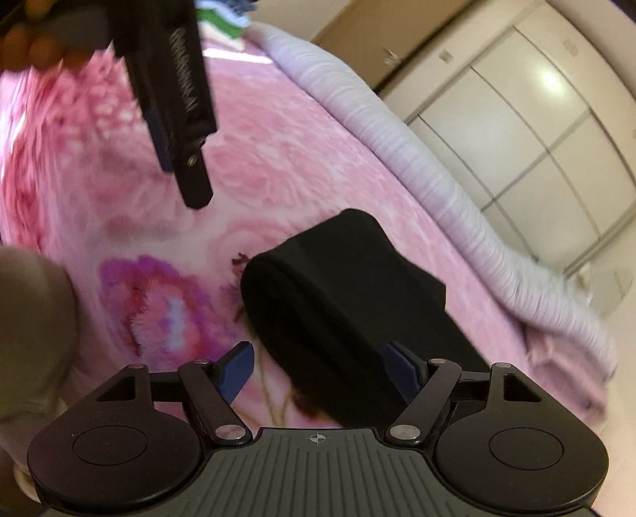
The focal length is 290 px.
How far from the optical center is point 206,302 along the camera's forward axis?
16.3cm

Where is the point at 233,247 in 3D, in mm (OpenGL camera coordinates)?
(-59, 20, -206)

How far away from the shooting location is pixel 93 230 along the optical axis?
13.7 cm

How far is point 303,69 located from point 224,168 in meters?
0.800

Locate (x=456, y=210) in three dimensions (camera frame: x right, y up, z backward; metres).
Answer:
(0.400, 0.188, -0.775)

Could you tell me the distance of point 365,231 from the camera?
0.307 m

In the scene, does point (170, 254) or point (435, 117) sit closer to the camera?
point (170, 254)

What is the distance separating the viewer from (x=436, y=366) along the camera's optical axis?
0.290 feet

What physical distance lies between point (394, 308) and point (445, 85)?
2.224m

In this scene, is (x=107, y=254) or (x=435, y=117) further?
(x=435, y=117)

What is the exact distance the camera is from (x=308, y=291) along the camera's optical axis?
0.169 m

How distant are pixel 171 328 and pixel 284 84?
0.850 m

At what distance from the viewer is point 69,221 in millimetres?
130

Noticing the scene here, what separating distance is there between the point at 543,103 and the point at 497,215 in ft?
3.322

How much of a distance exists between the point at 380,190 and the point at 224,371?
23.98 inches

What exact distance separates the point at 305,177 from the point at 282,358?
11.30 inches

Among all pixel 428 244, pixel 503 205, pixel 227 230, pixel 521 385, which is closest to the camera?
pixel 521 385

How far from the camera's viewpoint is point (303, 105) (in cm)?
71.6

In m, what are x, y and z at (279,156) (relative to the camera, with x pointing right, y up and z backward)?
(-0.050, 0.159, -0.375)

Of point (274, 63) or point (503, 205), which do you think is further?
point (503, 205)

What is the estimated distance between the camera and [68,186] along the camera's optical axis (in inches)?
5.33

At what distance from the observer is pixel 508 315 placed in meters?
0.809

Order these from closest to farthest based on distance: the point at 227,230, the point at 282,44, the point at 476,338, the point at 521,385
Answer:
1. the point at 521,385
2. the point at 227,230
3. the point at 476,338
4. the point at 282,44
